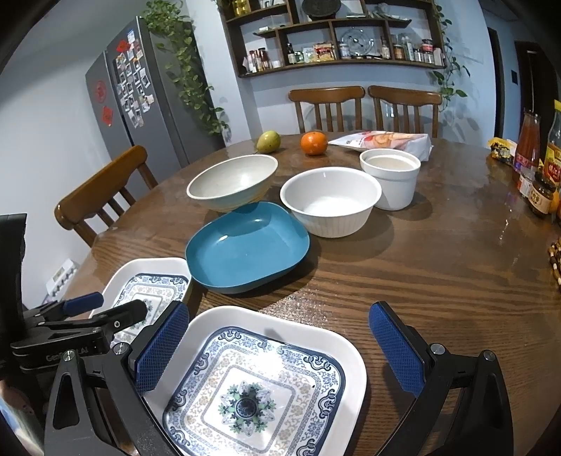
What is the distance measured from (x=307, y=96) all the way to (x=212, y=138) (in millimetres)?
708

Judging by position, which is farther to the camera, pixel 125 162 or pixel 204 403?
pixel 125 162

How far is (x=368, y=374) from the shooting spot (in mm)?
119

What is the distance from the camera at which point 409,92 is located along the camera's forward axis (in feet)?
2.780

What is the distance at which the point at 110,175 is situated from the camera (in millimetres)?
505

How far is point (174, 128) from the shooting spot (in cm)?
108.1

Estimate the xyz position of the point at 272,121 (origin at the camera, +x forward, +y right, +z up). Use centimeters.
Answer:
(143.0, -5.4, 76.7)

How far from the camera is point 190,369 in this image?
0.460 ft

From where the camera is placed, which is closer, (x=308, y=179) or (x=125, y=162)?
(x=308, y=179)

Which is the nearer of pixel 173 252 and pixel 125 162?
pixel 173 252

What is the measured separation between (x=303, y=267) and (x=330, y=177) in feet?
0.431

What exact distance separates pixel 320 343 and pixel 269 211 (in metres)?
0.174

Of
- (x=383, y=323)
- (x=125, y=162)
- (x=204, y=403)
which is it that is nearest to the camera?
(x=383, y=323)

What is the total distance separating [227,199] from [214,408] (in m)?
0.221

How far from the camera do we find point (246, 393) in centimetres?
12.2

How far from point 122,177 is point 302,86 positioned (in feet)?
3.874

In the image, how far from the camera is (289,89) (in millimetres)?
1235

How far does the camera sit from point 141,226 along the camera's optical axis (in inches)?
14.44

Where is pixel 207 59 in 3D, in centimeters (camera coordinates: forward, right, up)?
(106.1, -47.6, 112.8)

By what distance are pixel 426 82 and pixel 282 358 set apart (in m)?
1.508

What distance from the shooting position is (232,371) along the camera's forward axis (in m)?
0.138

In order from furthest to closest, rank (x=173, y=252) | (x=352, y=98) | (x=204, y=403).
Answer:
1. (x=352, y=98)
2. (x=173, y=252)
3. (x=204, y=403)

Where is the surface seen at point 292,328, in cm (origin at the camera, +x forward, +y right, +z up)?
(14.6, 0.9, -7.3)
